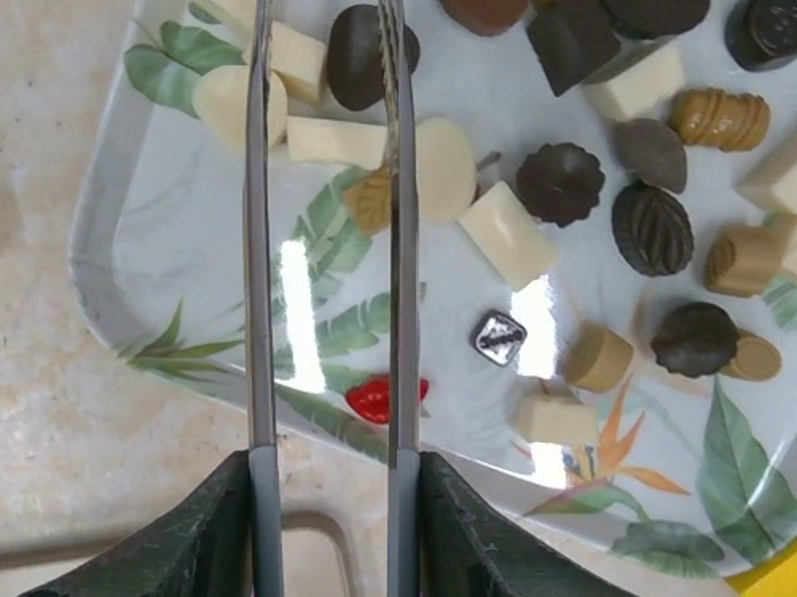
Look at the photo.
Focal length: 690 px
**If the leaf-print tray at <692, 491> is the target, which direction of camera turn would correct the aim, left or right?**
right

**Is the statement 'the dark chocolate at <697, 331> is to the left of the gripper, as the camera sees it' true or false?**
false

